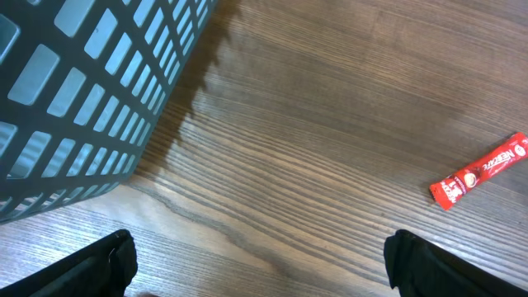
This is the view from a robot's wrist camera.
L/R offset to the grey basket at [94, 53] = Left: 0.095 m.
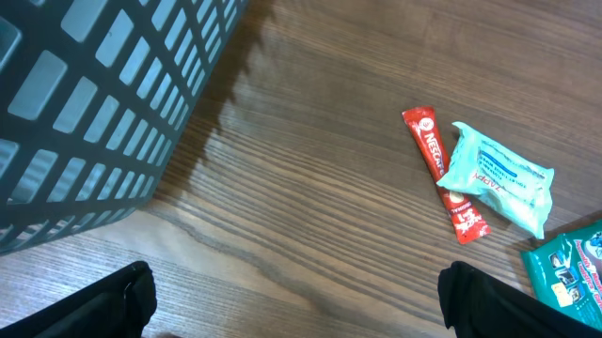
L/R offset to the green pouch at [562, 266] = Right: 0.269 m.
